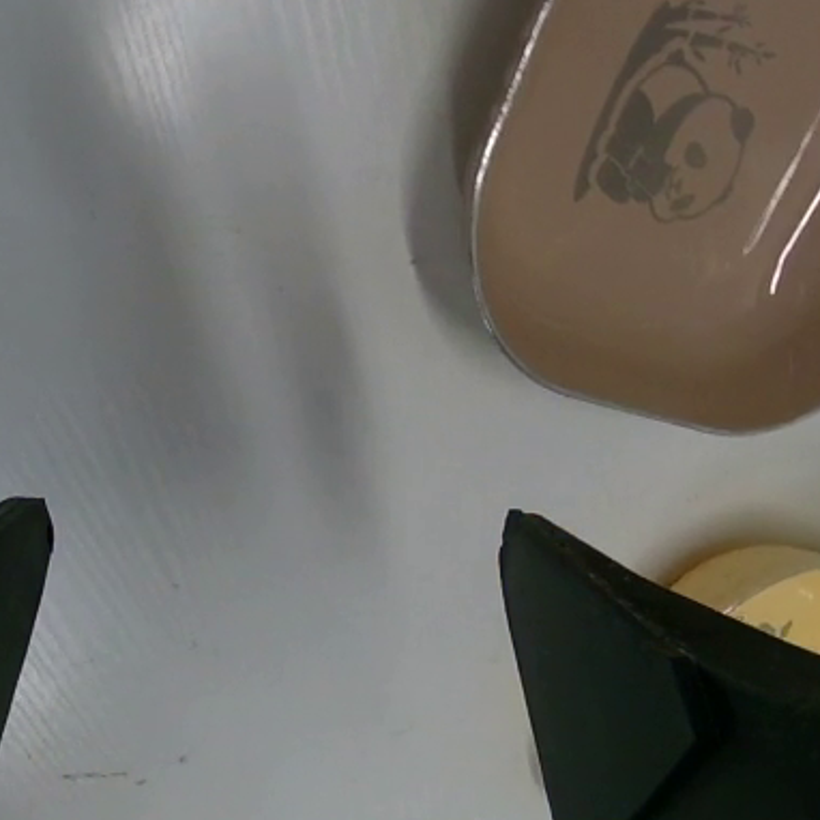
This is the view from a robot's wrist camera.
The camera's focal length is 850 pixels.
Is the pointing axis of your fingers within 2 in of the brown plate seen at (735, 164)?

no

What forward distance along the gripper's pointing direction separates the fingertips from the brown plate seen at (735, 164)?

125 mm

